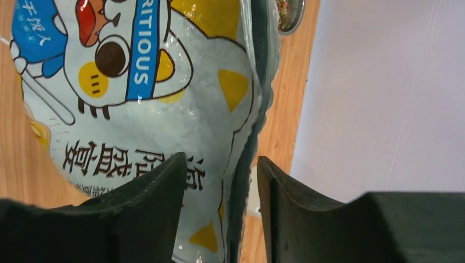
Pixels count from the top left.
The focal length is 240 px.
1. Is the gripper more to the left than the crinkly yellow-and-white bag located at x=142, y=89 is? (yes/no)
no
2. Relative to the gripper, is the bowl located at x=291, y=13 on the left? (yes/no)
no
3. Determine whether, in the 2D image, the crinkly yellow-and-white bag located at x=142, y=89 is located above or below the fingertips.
above
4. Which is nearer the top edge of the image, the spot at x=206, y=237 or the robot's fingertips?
the robot's fingertips
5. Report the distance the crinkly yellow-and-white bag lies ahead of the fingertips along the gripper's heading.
0.026 meters
